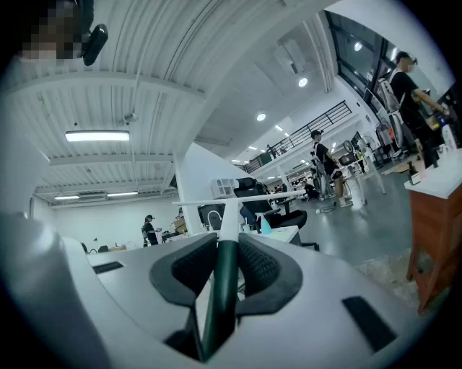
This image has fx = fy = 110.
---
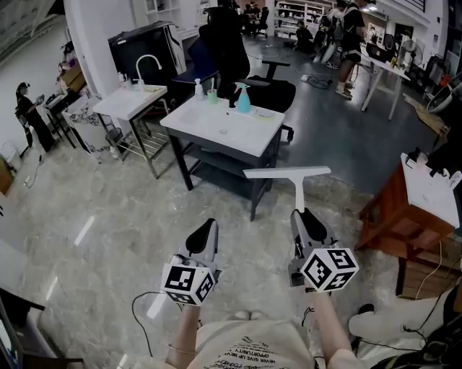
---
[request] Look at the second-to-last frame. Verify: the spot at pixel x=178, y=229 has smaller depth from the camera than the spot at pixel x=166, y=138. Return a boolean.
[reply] False
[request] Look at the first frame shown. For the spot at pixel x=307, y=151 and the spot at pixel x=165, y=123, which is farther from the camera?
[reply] The spot at pixel x=307, y=151, I'd say.
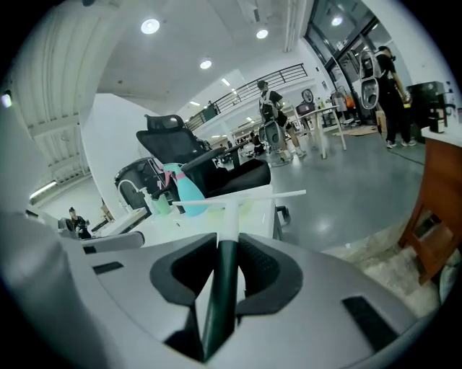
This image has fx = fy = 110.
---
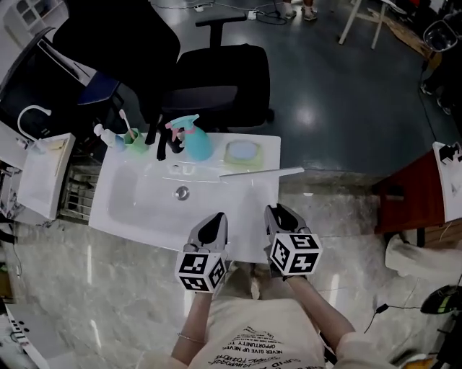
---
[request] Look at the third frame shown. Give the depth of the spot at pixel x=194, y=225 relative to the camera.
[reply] Looks like 0.30 m.
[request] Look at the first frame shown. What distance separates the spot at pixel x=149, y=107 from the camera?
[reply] Its depth is about 1.33 m.
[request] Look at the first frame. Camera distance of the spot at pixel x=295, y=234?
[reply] 0.67 m or so.
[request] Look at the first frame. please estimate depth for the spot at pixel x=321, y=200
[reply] I'd estimate 2.87 m.
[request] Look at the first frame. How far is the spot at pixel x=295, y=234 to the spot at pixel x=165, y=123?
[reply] approx 2.52 m
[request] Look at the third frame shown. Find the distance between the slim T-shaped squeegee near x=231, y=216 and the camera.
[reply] 0.12 m or so.
